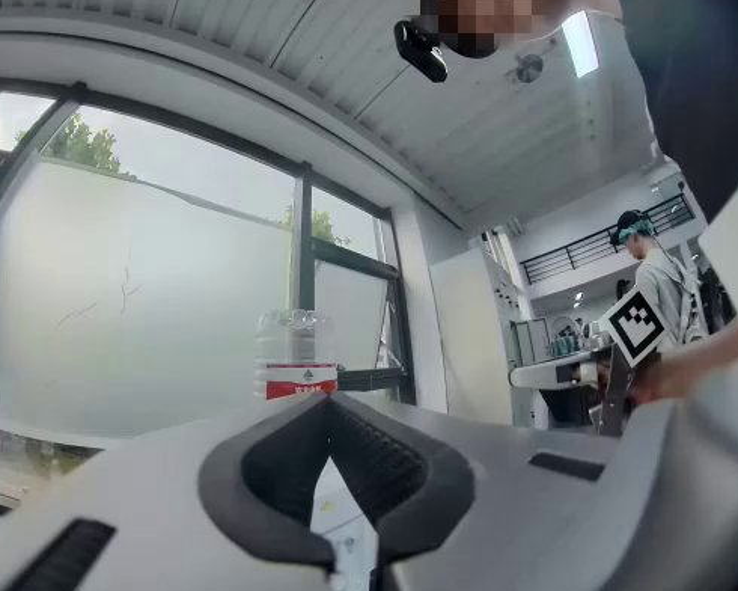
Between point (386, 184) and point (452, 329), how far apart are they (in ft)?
4.15

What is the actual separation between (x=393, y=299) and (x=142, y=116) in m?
2.14

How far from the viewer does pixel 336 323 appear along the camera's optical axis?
137.8 centimetres

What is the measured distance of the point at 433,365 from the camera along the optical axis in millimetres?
1575

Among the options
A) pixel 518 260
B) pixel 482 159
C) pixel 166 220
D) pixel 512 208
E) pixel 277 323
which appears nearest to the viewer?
pixel 277 323

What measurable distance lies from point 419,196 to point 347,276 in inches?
47.90

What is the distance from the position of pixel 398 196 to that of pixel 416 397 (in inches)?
65.79

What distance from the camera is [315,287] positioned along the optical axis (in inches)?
52.09

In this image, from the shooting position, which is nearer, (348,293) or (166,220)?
(166,220)

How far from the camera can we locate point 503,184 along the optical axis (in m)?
2.37

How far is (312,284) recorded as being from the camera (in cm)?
124.5

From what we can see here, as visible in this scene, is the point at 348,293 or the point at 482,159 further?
the point at 482,159

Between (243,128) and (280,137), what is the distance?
256 mm

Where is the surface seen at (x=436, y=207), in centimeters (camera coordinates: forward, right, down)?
(241.9, 76.2, -96.1)

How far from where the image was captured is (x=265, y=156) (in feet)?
4.18

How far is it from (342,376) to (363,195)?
1506 mm

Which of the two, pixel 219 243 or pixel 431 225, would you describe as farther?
pixel 431 225

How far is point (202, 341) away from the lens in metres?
0.81

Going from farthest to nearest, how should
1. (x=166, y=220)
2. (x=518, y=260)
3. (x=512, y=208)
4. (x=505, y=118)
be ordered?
(x=518, y=260), (x=512, y=208), (x=505, y=118), (x=166, y=220)

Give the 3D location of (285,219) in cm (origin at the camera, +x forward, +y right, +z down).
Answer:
(130.3, -51.3, -47.8)

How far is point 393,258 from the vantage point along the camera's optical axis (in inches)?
76.93

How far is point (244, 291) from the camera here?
1008 millimetres

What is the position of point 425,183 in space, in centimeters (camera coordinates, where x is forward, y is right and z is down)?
(209.8, 58.1, -108.9)
